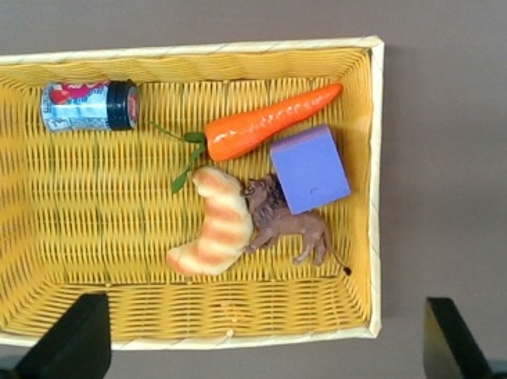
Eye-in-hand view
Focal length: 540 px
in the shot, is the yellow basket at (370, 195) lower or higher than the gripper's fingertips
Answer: higher
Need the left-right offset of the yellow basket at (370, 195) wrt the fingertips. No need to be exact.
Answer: 3 in right
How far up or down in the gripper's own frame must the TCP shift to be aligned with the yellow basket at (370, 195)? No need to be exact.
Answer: 2 in down
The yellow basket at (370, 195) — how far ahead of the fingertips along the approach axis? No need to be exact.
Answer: 13 in
